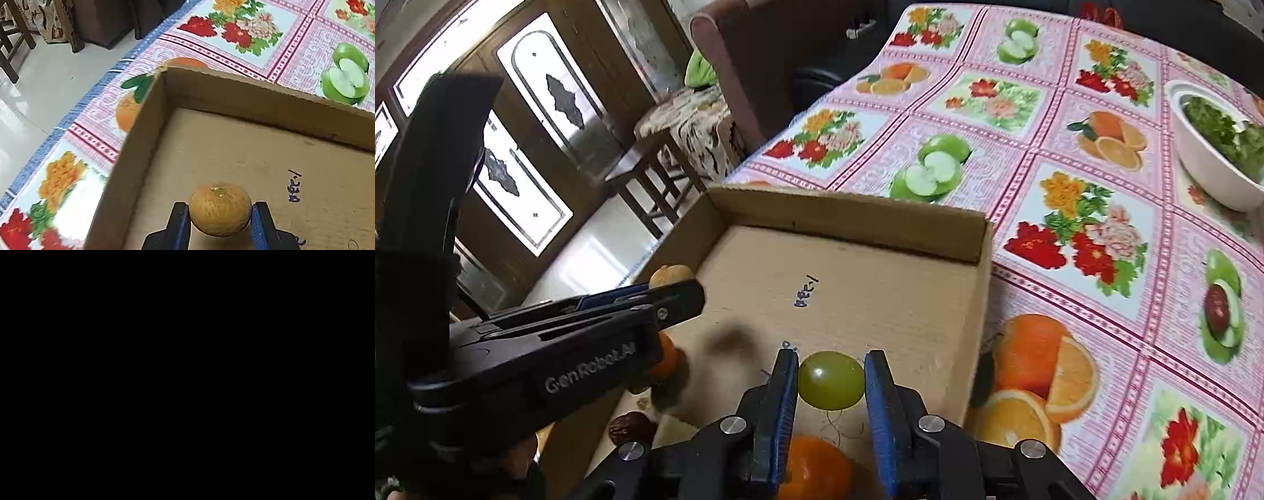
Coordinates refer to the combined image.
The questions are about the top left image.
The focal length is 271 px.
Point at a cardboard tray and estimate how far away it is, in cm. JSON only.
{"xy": [277, 103], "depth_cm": 17.8}
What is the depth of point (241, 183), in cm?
17.3
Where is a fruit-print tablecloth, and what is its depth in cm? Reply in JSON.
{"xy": [321, 37], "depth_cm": 25.6}
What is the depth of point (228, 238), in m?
0.155
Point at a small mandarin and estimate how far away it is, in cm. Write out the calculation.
Pixel: (220, 209)
Opposite edges: (189, 210), (251, 210)
Apparent span = 251 − 189 = 62 px
True span ≈ 2.8 cm
Distance = focal length × true span ÷ apparent span = 271 × 2.8 ÷ 62 = 12.2 cm
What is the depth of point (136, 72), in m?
0.221
